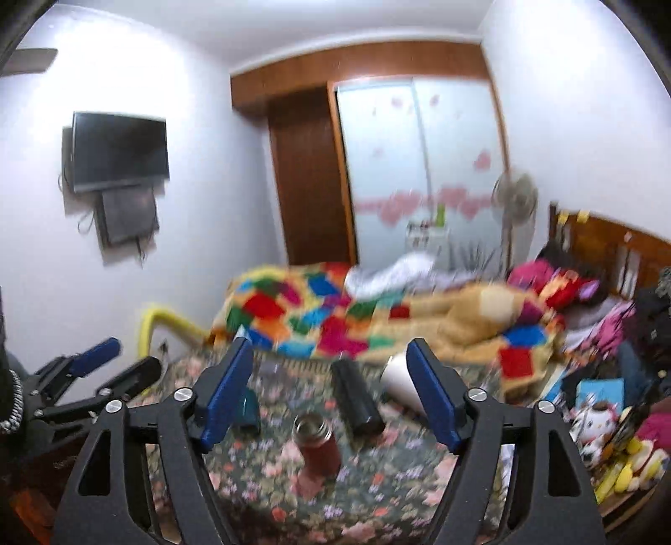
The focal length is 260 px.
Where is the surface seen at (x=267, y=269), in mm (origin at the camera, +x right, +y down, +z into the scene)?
(-298, -38, 1266)

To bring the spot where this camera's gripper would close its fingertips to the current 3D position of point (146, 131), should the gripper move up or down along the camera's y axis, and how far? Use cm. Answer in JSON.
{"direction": "up", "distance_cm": 91.6}

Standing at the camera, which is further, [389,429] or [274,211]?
[274,211]

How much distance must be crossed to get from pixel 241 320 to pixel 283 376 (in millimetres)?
495

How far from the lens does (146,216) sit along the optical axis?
1185 millimetres

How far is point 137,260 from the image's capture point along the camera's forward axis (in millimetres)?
1194

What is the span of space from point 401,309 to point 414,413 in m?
0.532

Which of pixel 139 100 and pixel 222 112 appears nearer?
pixel 139 100

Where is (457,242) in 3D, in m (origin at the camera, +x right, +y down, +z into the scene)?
(1.155, -0.306, 2.093)

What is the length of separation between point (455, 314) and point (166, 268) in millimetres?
1603

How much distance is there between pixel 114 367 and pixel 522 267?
231.8cm

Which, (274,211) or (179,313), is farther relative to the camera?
(274,211)

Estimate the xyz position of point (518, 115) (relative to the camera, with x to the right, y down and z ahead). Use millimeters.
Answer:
(1491, -1267, 1301)

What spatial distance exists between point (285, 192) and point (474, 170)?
2.081 meters

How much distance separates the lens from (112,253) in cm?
101.6

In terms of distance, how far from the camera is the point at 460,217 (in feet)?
6.645

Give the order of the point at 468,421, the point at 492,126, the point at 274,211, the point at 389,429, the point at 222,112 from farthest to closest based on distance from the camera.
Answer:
1. the point at 274,211
2. the point at 222,112
3. the point at 492,126
4. the point at 389,429
5. the point at 468,421

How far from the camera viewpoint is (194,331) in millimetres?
1571

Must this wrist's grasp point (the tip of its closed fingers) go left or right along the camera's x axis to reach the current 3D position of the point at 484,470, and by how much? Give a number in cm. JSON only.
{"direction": "right", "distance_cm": 4.1}

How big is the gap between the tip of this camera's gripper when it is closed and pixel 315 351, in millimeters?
687

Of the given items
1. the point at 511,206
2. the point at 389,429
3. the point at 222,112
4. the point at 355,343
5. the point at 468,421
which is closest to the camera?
the point at 468,421

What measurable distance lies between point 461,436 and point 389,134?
2340 millimetres

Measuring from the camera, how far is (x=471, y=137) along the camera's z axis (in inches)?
69.54

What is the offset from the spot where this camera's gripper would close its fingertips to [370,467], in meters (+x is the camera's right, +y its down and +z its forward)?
(0.069, 0.272, 0.205)

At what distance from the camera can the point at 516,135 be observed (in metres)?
1.455

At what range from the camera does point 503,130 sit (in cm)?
163.1

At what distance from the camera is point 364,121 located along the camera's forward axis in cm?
196.7
